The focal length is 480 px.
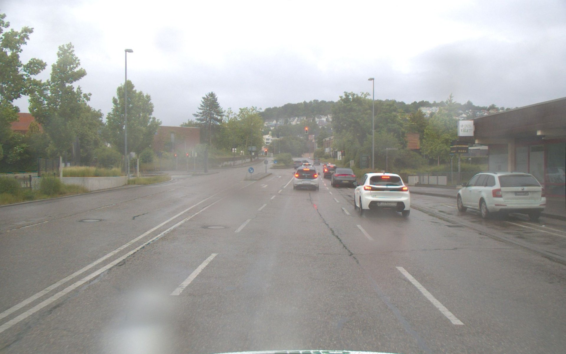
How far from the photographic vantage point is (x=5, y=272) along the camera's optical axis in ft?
22.6

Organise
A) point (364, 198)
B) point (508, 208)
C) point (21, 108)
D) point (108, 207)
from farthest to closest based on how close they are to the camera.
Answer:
point (21, 108) > point (108, 207) > point (364, 198) > point (508, 208)

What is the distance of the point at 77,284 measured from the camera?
20.6 feet

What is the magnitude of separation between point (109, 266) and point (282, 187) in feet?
83.1

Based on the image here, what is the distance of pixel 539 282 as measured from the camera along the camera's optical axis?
6.75m

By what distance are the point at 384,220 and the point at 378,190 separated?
5.59ft

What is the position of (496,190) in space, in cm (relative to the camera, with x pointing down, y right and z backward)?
(47, 651, -1481)

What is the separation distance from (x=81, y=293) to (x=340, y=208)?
12870 millimetres

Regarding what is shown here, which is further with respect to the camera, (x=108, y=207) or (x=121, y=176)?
(x=121, y=176)

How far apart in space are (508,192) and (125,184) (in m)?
26.1

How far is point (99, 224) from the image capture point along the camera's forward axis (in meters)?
12.6

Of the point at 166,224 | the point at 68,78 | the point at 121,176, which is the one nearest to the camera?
the point at 166,224

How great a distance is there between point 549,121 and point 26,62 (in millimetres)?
22070

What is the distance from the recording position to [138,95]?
44710 mm

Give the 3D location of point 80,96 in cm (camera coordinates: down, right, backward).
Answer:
(-394, -1104, -2536)

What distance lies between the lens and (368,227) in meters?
12.8

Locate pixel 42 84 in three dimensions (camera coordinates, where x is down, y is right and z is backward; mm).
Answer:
(-4251, -12134, -23606)

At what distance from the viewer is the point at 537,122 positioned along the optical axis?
20918 mm

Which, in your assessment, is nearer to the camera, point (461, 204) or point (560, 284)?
point (560, 284)

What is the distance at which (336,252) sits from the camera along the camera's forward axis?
8921 millimetres

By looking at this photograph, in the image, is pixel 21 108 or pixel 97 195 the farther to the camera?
pixel 97 195

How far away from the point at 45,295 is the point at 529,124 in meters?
21.2

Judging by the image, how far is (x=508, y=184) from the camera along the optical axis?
47.8 ft
